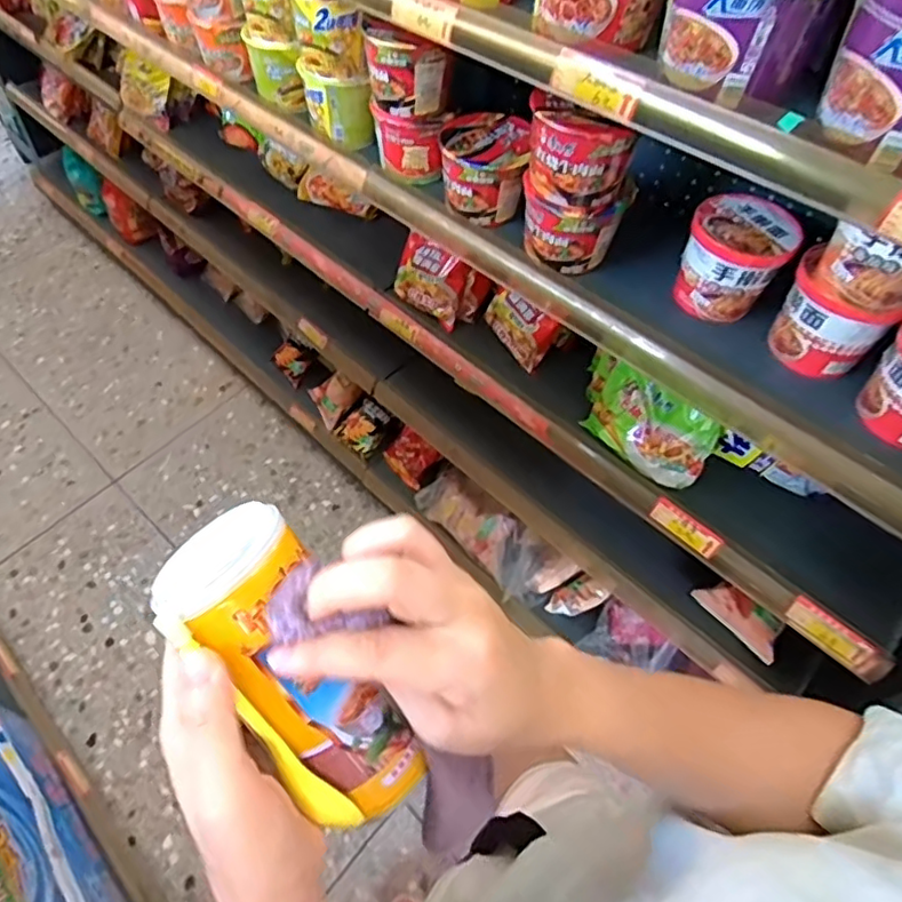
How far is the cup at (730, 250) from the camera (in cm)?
78.2
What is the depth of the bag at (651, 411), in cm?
95.4
